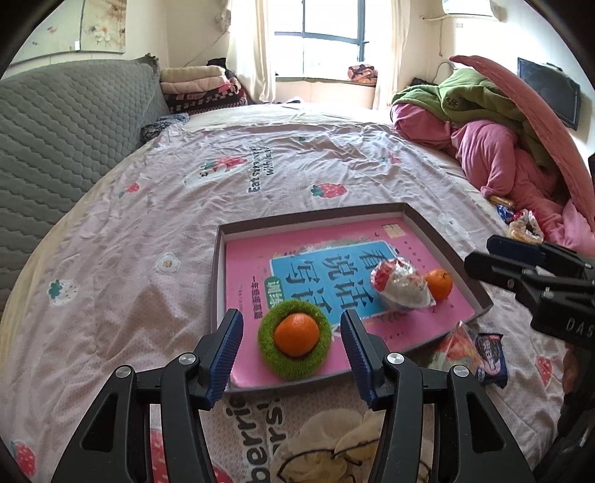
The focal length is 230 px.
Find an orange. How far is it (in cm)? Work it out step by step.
Location: (296, 333)
Opposite edges: (282, 320), (312, 350)
Span in pixels = √((312 − 282)² + (350 − 320)²) = 42 px
Real span ≈ 3.7 cm
Depth = focal length × real span ÷ span in pixels = 230 × 3.7 ÷ 42 = 20.3 cm
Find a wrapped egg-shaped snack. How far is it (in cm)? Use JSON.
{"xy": [402, 285], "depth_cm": 20.1}
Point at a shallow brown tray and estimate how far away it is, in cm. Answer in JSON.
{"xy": [316, 217], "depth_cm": 33.7}
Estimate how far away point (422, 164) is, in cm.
54.1
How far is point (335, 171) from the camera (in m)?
0.50
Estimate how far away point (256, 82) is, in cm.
190.0
